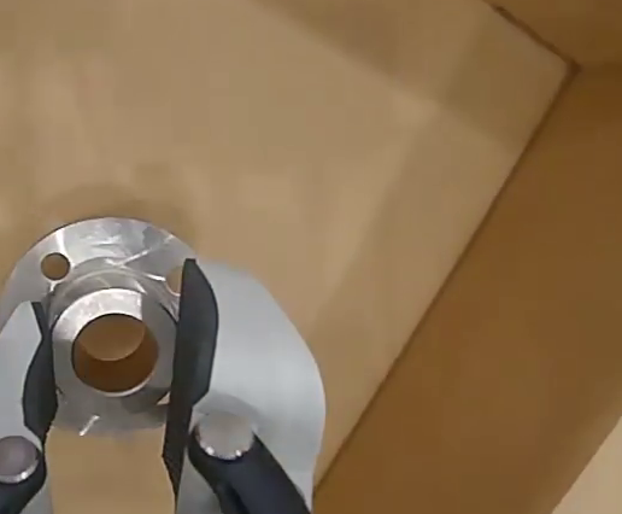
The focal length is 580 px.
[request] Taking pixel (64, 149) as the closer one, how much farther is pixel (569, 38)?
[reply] 2.8 cm
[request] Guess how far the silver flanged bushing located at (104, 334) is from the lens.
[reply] 12.1 cm
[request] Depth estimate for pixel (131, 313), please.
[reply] 11.9 cm
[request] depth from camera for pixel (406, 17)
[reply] 15.3 cm
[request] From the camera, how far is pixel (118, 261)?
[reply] 13.5 cm
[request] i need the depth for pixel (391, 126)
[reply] 15.9 cm
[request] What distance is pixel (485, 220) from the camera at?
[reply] 17.5 cm
